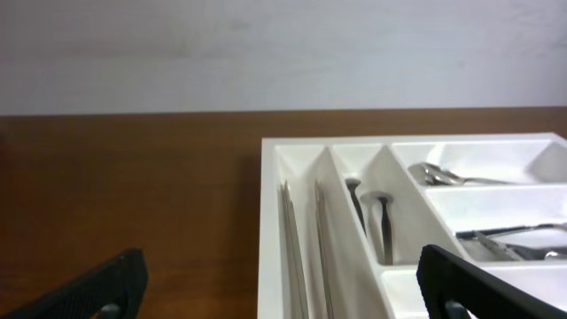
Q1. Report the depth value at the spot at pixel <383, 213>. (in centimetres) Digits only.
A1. 34.1

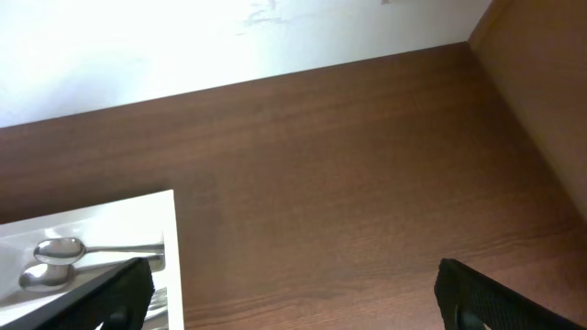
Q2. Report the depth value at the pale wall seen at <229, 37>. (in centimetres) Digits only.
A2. 49.3

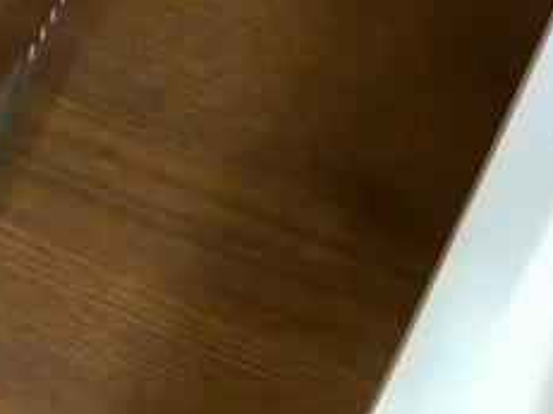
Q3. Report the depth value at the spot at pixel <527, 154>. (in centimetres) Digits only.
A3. 16.3

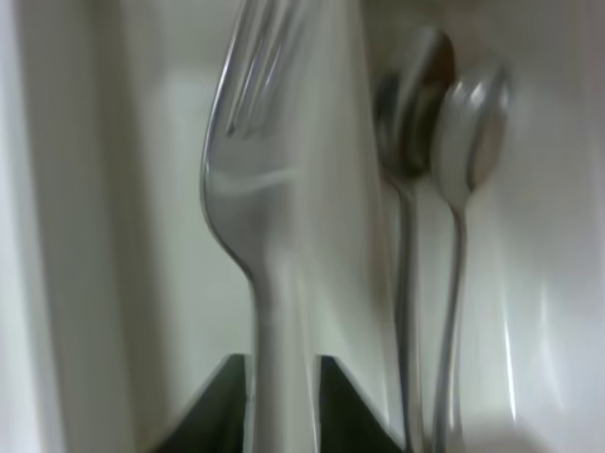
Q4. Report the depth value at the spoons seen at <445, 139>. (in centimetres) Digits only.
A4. 18.1

